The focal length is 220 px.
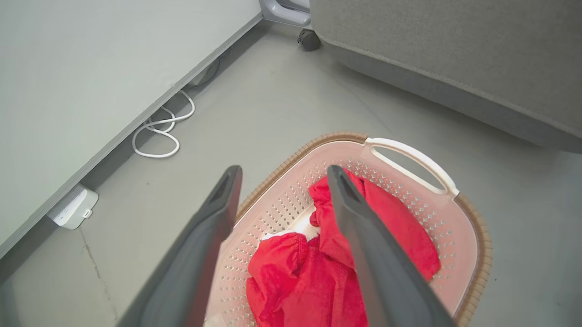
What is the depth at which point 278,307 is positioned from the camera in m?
0.26

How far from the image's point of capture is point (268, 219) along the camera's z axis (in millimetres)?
325

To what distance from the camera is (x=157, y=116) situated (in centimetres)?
61.0

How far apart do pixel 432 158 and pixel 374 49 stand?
0.23m

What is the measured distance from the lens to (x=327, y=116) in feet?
1.69

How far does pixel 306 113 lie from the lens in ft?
1.74

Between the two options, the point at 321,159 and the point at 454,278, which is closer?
the point at 454,278

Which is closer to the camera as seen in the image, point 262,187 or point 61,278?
point 262,187

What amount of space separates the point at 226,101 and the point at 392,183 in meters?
0.47

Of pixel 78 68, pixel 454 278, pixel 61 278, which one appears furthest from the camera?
pixel 61 278

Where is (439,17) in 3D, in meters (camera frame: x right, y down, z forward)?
(0.198, -0.187, 0.289)

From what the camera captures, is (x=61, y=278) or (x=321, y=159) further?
(x=61, y=278)

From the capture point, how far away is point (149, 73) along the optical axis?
1.614 feet

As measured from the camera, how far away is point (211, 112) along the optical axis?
590 millimetres

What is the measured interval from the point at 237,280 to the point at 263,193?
131mm

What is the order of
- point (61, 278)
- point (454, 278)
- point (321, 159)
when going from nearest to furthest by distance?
1. point (454, 278)
2. point (321, 159)
3. point (61, 278)

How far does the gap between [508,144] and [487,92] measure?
153mm

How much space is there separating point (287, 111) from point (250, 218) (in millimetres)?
319

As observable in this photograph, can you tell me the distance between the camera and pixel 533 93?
273mm

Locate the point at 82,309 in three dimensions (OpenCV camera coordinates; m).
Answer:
(-0.408, 0.301, 0.402)

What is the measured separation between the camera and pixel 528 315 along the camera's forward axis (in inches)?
10.88

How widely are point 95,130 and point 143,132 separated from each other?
14.0cm

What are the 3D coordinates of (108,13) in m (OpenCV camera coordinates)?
(-0.334, -0.260, 0.385)
